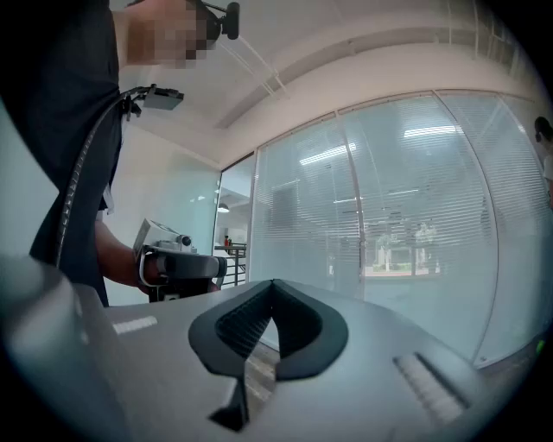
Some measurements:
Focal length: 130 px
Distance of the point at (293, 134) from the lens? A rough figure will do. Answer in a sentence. The distance between the lens and the point at (293, 134) is 1428 millimetres.
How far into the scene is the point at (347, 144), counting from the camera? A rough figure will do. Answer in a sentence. The distance from the camera to the point at (347, 144) is 989 millimetres.
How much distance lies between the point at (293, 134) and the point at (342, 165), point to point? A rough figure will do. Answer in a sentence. The segment joining the point at (293, 134) and the point at (342, 165) has a length of 786 millimetres.
